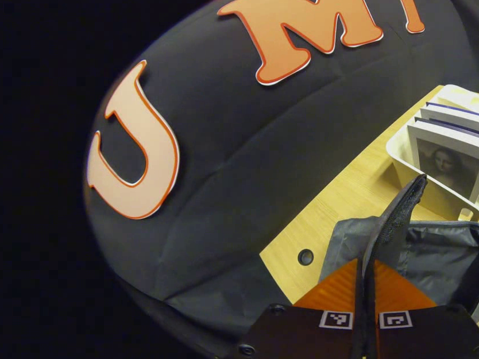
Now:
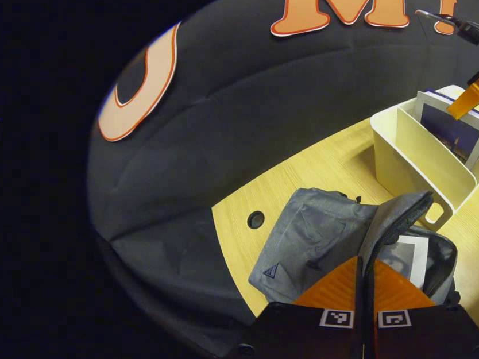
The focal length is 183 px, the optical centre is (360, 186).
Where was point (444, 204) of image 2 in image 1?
[470, 208]
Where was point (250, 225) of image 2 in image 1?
[301, 263]
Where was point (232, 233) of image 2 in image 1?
[287, 272]
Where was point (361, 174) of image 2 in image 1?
[389, 193]
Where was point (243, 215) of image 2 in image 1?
[292, 255]
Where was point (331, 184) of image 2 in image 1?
[365, 210]
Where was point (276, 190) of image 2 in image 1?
[316, 227]
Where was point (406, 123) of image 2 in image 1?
hidden
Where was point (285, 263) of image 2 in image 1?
hidden
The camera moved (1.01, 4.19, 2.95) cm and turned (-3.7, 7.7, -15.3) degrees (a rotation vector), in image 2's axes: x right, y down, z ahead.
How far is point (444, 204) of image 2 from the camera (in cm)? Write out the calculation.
Match in image 1: (470, 208)
Lens distortion: too large to triangulate
Estimated depth ≈ 28.3 cm
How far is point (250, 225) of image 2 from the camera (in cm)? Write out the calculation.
Match in image 1: (301, 263)
Lens distortion: too large to triangulate
Estimated depth ≈ 42.2 cm
